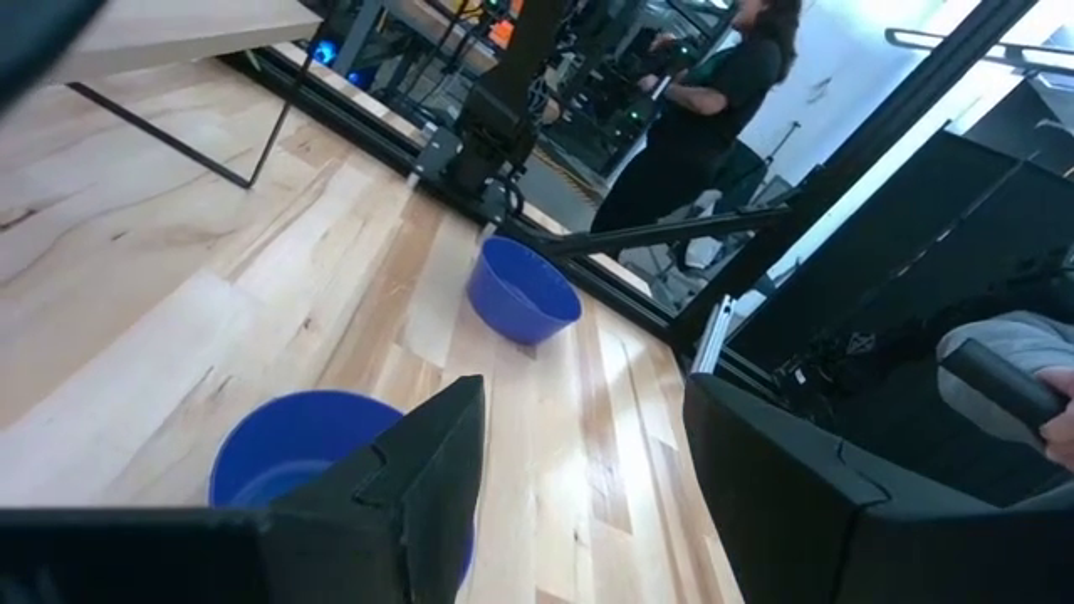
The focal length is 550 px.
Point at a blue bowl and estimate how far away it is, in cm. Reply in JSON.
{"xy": [509, 299], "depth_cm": 50.8}
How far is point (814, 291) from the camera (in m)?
2.907
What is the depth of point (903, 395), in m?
2.194
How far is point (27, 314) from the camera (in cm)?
26.4
